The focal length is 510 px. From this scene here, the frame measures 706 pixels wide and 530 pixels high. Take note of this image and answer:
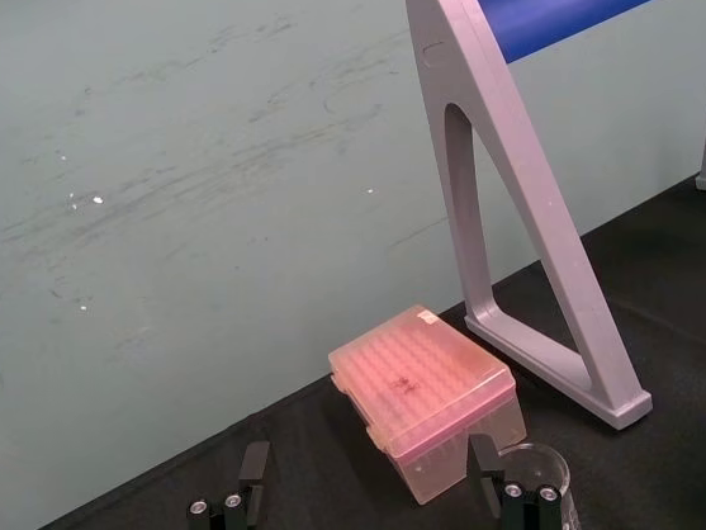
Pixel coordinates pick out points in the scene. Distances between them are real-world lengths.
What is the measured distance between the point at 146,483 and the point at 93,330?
313mm

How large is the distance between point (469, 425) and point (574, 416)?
75 mm

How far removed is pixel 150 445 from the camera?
730mm

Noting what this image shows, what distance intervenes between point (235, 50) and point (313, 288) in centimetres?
33.0

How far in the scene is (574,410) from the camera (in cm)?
30.3

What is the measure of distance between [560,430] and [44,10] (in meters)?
0.640

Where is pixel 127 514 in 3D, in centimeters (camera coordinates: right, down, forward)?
(-17.6, 19.4, 38.8)

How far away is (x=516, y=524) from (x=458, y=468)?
0.488 ft

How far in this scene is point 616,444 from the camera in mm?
269

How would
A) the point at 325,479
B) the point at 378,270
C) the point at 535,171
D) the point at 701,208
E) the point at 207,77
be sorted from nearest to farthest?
the point at 535,171 < the point at 325,479 < the point at 701,208 < the point at 207,77 < the point at 378,270

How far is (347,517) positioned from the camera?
0.306m

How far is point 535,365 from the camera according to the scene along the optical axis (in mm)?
330

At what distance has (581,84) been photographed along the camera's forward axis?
0.750 meters

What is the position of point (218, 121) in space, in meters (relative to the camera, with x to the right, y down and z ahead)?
(-0.167, -0.179, 0.625)

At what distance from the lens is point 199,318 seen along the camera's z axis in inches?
27.32

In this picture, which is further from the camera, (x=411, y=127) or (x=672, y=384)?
(x=411, y=127)

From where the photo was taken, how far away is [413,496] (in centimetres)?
29.2

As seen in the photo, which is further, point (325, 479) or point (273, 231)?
point (273, 231)

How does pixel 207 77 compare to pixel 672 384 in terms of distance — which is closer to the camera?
pixel 672 384

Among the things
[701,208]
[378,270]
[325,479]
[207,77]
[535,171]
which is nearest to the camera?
[535,171]

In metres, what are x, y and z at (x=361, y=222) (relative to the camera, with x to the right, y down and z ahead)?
(0.012, -0.061, 0.720)

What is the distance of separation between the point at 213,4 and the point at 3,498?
72.3 centimetres

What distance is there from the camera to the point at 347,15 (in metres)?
0.634
